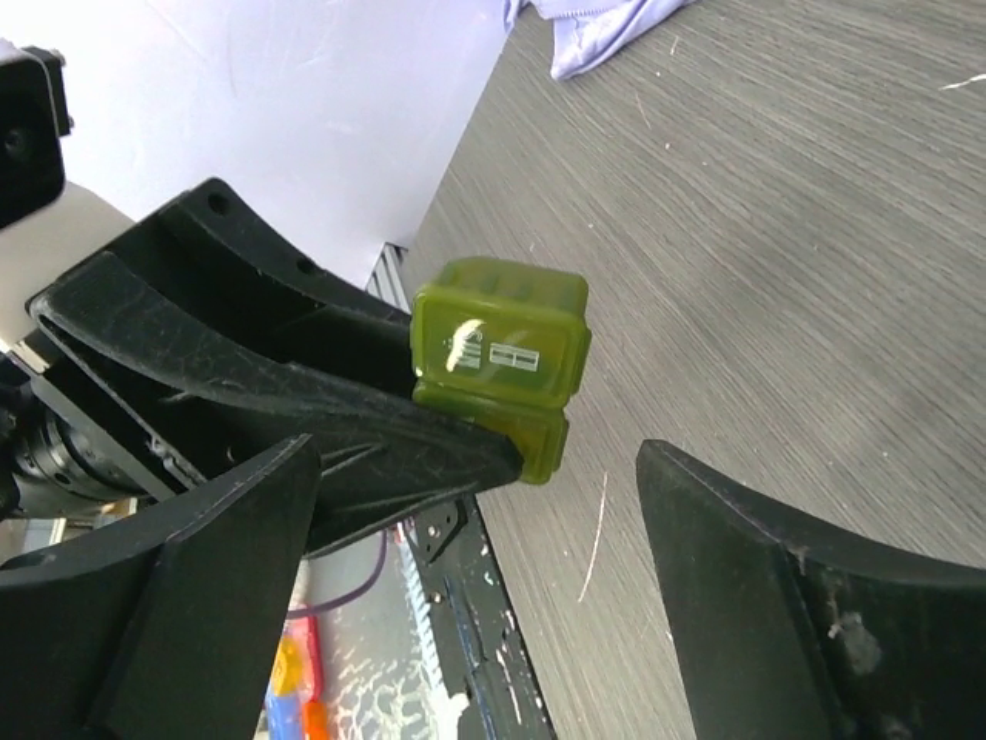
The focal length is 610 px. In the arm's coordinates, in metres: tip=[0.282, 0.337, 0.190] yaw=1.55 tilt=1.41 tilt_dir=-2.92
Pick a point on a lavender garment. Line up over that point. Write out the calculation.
Lavender garment: pixel (593, 30)
Going straight down, the gripper lands at: (507, 455)
Gap right in the image ≈ -0.077 m (as if seen from straight overhead; perspective puts the point's pixel right of the landing spot)
Gap up in the image ≈ 0.348 m
Image right, in the arm's axes = (cos(yaw), sin(yaw)) = (cos(1.55), sin(1.55)) = (0.021, 1.000)
Image up, in the arm's axes = (-sin(yaw), cos(yaw)) = (-1.000, 0.021)
Move = gap right * image right + gap up * image up = -0.077 * (0.021, 1.000) + 0.348 * (-1.000, 0.021) = (-0.350, -0.070) m
Target = tip + move = (0.282, 0.337) + (-0.350, -0.070) = (-0.068, 0.267) m
Length of the move = sqrt((-0.350)^2 + (-0.070)^2) = 0.357 m
Lined up before moving (within 0.02 m)? 0.357 >= 0.02, so no
